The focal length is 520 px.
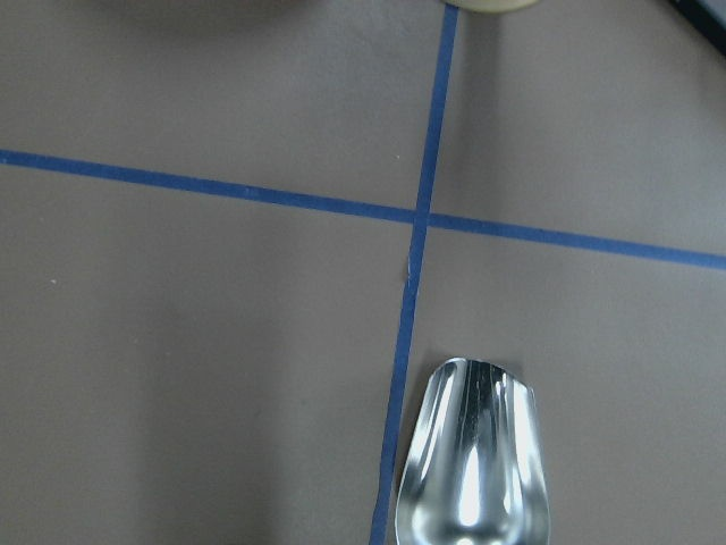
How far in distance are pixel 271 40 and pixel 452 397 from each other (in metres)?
0.281

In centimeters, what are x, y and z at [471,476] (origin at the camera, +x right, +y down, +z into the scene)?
(7.3, 13.9, 35.3)

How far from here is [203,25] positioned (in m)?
0.367

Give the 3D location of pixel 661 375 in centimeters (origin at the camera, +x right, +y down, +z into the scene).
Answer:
(21.8, 7.7, 38.2)

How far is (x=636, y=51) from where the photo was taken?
39.1 cm

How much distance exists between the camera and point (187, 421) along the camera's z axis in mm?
354

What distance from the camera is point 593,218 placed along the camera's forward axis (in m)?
0.383

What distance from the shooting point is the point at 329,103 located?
0.371 m

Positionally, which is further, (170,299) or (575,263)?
(575,263)

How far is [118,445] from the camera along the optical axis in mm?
350

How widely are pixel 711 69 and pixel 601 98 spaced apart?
91mm

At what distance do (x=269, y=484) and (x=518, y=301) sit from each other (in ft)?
0.708

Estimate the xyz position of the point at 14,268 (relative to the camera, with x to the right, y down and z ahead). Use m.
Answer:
(-0.234, -0.001, 0.349)

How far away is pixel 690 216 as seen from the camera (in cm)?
38.9

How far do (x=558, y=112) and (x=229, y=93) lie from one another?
0.238 metres

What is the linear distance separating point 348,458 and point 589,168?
271mm

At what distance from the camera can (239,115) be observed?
0.366 meters

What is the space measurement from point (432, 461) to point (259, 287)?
16.7 centimetres

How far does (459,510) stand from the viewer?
351mm
